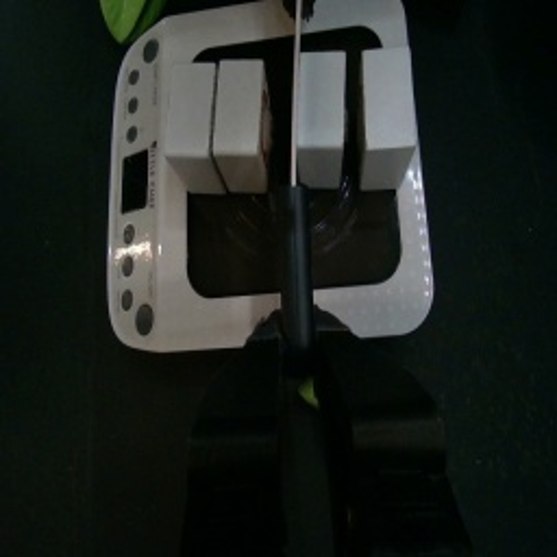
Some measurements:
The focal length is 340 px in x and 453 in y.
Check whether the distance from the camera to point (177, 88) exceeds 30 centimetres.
No.
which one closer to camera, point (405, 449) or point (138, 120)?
Point (405, 449).
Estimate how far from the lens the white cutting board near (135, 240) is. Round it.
20 centimetres.
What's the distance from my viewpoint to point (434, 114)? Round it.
22 centimetres.
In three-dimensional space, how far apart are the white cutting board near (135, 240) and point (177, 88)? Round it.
7 centimetres.
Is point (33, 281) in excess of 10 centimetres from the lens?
Yes.
